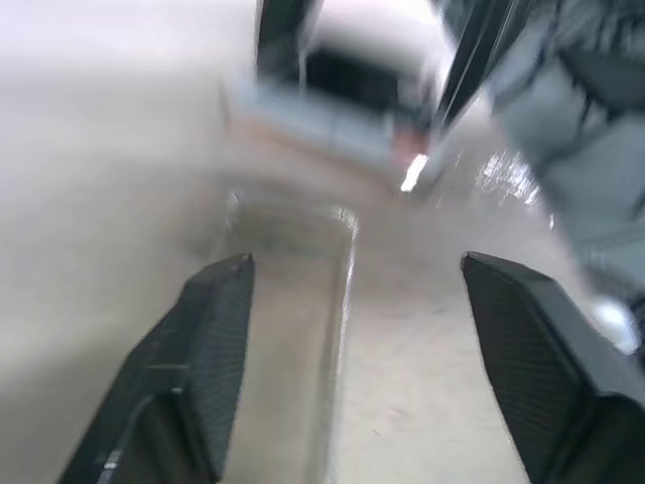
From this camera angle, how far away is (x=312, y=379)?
0.449 feet

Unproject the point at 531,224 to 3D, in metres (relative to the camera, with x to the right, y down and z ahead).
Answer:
(0.110, -0.010, 0.209)

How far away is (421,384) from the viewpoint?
14.2 cm

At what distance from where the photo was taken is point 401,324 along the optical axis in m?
0.155

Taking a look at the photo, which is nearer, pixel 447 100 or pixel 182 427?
pixel 182 427

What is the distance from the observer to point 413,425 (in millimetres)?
133

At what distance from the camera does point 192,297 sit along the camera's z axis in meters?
0.075

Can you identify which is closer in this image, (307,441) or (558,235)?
(307,441)

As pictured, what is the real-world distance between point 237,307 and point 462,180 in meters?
0.172

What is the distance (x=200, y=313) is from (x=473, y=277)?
0.067 meters

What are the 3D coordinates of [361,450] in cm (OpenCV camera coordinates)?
(1.2, 6.6, 12.6)

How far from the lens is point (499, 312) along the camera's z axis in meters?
0.083

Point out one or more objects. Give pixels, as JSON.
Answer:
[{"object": "clear plastic phone case", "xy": [293, 304]}]

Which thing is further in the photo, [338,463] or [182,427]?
[338,463]

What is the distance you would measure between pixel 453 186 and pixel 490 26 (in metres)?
0.107

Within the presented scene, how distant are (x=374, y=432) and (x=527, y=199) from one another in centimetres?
15.9

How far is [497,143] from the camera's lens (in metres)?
0.250

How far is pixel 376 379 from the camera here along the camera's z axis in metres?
0.141
